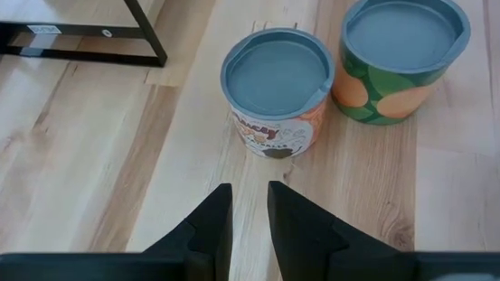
Once the image is turned upside down by a half-turn rotation, is the orange-labelled can at pixel (x=278, y=87) on the left or right of the green-and-orange can at pixel (x=400, y=51)?
[1] right
[2] left
[1]
If a sideways scanning beam hits the green-and-orange can at pixel (x=400, y=51) after the orange-labelled can at pixel (x=278, y=87), is it travelling toward the right or left?
[1] left
[2] right
[2]
